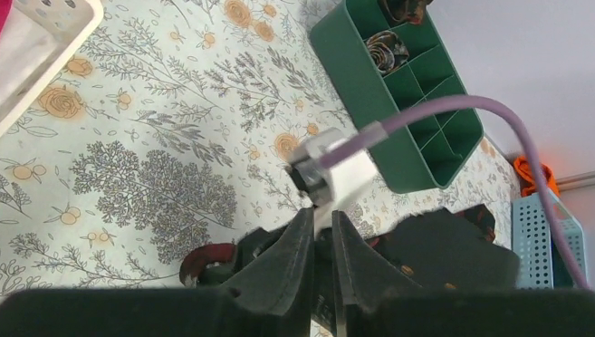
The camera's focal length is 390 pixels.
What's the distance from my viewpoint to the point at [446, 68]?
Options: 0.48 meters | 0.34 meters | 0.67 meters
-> 0.67 meters
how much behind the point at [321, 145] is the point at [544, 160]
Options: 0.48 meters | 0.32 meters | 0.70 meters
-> 0.70 meters
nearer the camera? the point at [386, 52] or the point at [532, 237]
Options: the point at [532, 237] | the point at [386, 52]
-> the point at [386, 52]
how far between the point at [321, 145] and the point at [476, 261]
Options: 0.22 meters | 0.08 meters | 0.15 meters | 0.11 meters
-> 0.11 meters
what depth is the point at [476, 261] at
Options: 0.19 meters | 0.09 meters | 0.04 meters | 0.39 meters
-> 0.19 meters
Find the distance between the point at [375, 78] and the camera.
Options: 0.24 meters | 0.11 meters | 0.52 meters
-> 0.52 meters
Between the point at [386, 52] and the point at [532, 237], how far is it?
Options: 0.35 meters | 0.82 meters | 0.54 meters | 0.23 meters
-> 0.54 meters
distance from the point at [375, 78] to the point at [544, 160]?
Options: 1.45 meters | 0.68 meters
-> 0.68 meters
